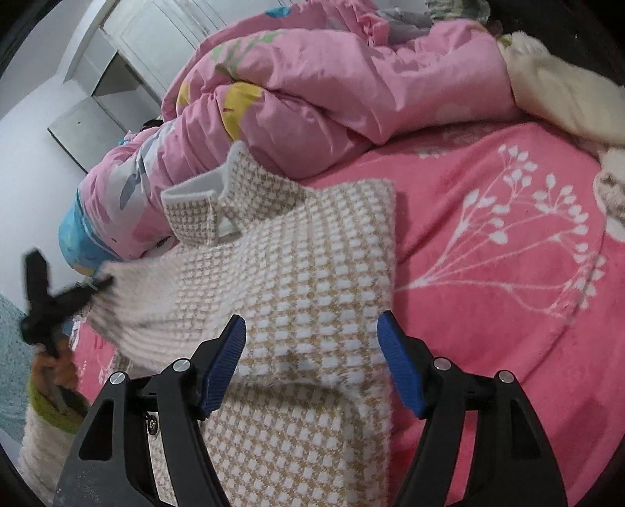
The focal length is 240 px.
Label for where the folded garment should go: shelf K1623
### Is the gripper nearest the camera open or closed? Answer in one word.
Open

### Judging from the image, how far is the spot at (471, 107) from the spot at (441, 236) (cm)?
20.4

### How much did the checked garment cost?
Can't tell from the photo

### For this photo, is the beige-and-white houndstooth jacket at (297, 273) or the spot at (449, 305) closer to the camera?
spot at (449, 305)

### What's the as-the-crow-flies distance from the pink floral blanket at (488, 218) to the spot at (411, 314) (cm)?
10.3

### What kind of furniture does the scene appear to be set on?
A bed

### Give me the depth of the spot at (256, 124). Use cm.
28.9

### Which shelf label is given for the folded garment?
Shelf K1623

